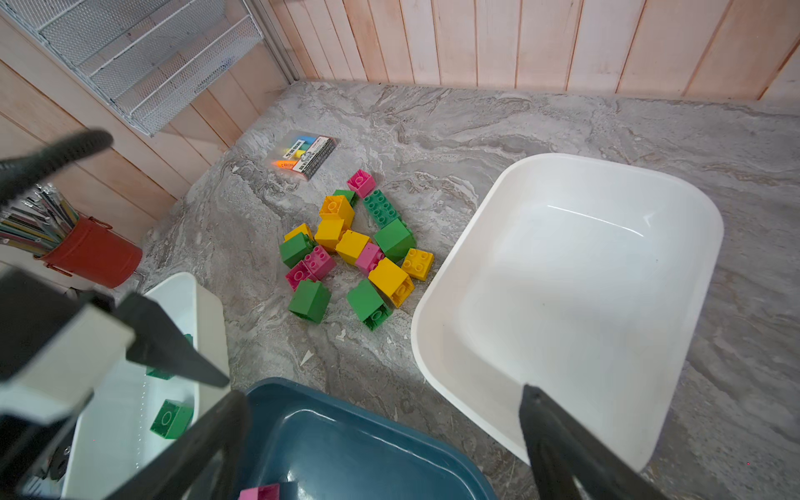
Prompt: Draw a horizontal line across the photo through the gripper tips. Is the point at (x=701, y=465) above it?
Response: No.

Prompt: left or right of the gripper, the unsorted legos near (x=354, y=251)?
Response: Left.

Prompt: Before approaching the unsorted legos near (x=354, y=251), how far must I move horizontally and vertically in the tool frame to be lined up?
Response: Left 3.0 centimeters / down 7.9 centimeters.

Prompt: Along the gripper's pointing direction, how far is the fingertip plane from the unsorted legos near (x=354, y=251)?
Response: 25.1 centimeters.

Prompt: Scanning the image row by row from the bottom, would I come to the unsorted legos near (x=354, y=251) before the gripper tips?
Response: No.

